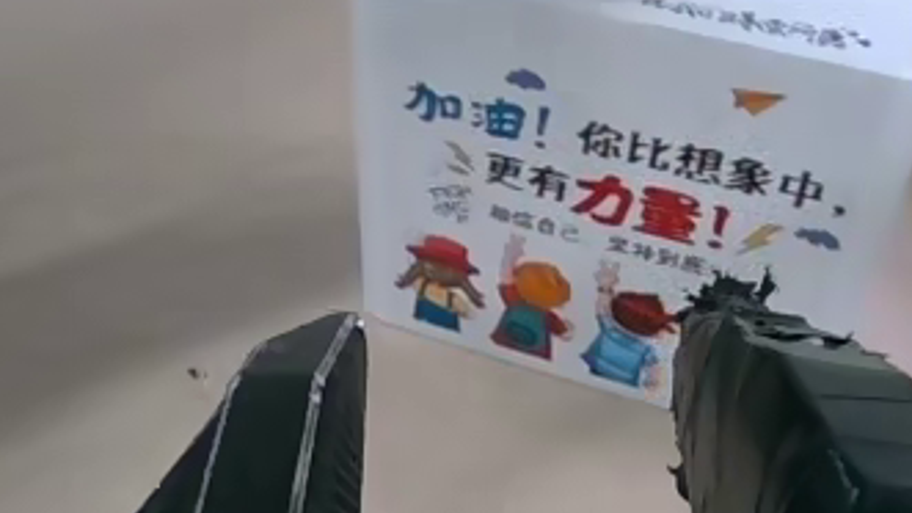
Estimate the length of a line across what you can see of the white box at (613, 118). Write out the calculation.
Real span ≈ 16.2 cm
Edge pixels: (357, 76), (909, 168)
Span in pixels = √((909 − 357)² + (168 − 76)²) = 560 px
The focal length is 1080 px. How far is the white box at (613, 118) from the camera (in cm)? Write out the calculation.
Distance from the camera = focal length × real span ÷ span in pixels = 1080 × 16.2 ÷ 560 = 31.2 cm
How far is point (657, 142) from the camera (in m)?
0.30
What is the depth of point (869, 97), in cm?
27.2
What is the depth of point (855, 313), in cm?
30.5
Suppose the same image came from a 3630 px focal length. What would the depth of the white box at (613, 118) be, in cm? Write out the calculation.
Distance from the camera = focal length × real span ÷ span in pixels = 3630 × 16.2 ÷ 560 = 105.0 cm
